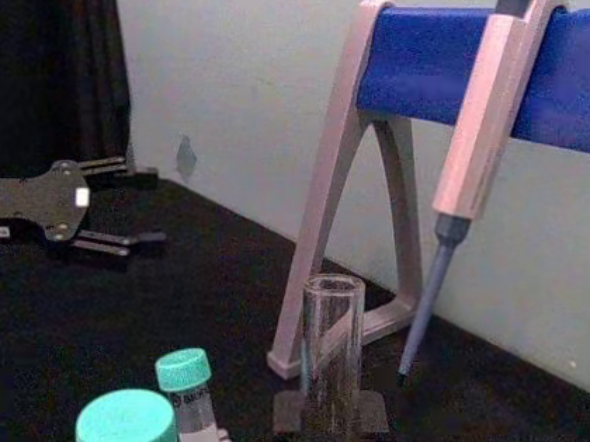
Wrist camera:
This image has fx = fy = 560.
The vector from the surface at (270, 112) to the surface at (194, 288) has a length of 0.240 metres.
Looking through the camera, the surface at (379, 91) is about 0.369 metres away.
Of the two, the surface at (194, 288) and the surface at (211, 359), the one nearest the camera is the surface at (211, 359).
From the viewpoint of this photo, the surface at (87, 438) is 0.187 metres away.
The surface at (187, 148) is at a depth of 0.872 metres.
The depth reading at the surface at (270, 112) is 0.680 metres.
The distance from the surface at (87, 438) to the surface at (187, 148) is 0.717 metres.
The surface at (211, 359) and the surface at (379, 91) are 0.251 metres apart.
